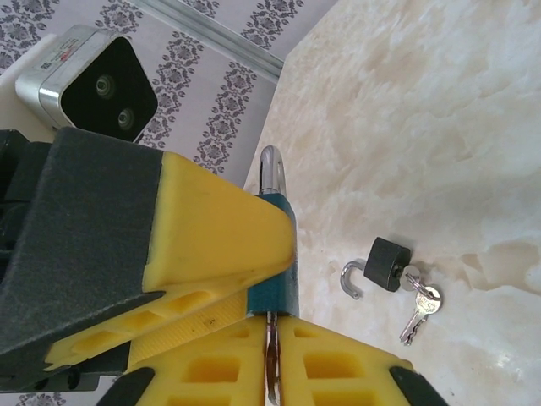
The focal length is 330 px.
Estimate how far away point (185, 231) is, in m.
0.074
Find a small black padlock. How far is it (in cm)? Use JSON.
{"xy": [387, 260], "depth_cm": 22.8}
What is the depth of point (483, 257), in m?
0.182
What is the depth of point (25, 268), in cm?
7.0
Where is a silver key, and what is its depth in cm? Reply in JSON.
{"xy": [427, 306], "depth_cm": 20.0}
